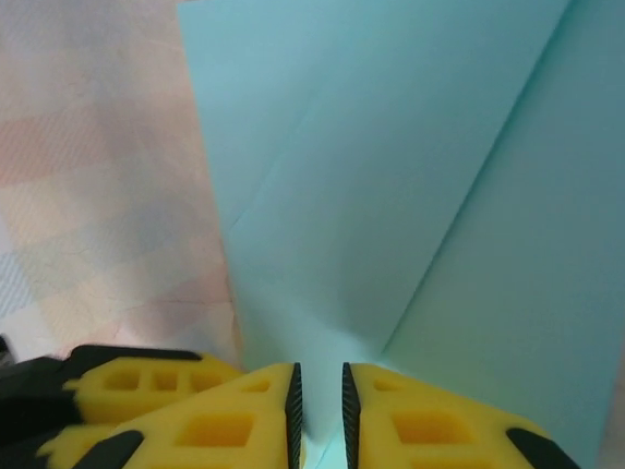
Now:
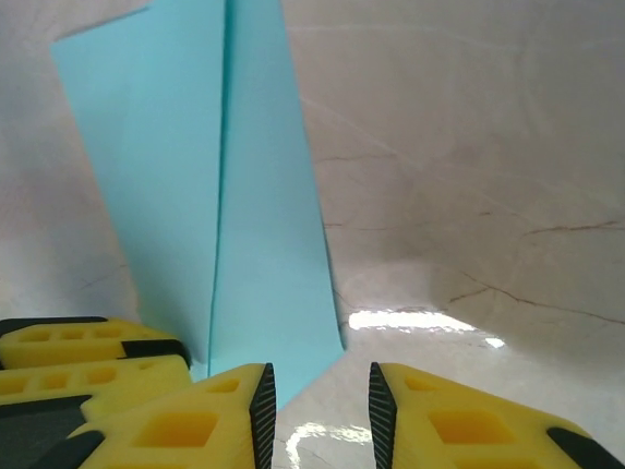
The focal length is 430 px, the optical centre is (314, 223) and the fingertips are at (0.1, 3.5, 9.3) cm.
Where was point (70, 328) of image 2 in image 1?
[161, 368]
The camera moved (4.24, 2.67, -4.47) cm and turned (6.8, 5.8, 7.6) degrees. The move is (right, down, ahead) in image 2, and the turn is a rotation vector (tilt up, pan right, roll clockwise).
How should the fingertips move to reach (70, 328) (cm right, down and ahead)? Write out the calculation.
In image 1: (161, 368)
Lens distortion: small
With the camera's turn undone = (161, 368) rotated by (-6.8, -5.8, -7.6) degrees = (127, 459)
Parallax in y = 459 - 328 = 131 px
Pixels from centre = 459 - 223 = 236 px
Depth = (focal length * move down - pixels from centre * move ahead) / parallax = (430 * 2.67 - 236 * (-4.47)) / 131 = (1148.1 - (-1054.92)) / 131 = 2203.02 / 131 = 16.8 cm
Right of the camera = (x - centre x) * depth / focal length = (70 - 314) * 16.8 / 430 = -9.5 cm
Down from the camera = (y - centre y) * depth / focal length = (328 - 223) * 16.8 / 430 = 4.1 cm
Offset = (right, down, depth) - fingertips = (-9.5, 4.1, 16.8) - (0.1, 3.5, 9.3) = (-9.6, 0.6, 7.5) cm
Between the fingers? no
